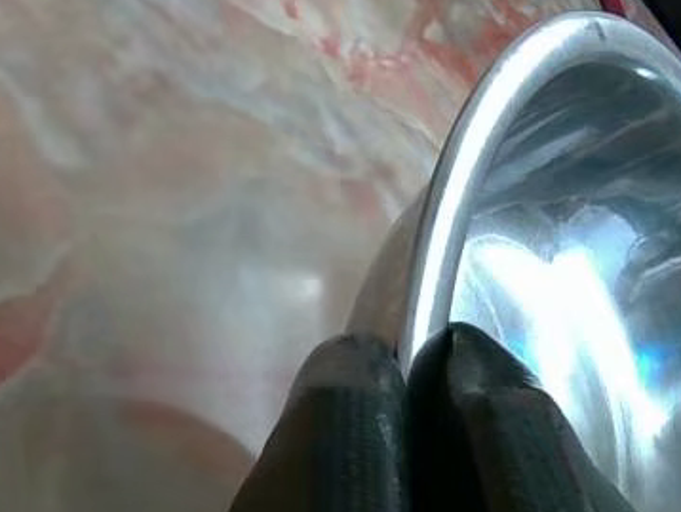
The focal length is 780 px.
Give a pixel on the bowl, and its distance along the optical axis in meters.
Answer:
[626,330], 0.208 meters

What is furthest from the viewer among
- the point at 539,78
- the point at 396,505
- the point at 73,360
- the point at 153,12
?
the point at 153,12

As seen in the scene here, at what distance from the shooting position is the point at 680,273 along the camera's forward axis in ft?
0.67

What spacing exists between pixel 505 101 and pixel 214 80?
0.16 meters

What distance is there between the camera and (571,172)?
180mm

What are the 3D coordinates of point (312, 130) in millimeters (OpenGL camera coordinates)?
(-10, 46, -286)

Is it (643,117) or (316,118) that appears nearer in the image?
(643,117)

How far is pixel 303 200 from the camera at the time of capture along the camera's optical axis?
262 mm

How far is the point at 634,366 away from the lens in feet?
0.69

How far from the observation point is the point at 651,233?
199 millimetres

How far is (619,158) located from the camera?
0.18 m

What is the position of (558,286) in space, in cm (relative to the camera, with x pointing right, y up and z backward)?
(5.6, -0.8, -19.7)

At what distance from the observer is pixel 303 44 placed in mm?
308

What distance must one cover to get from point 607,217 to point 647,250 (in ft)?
0.06

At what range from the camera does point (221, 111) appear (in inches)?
9.87

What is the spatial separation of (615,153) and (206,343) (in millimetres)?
112

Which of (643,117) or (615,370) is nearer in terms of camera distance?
(643,117)

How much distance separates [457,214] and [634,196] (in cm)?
10.9
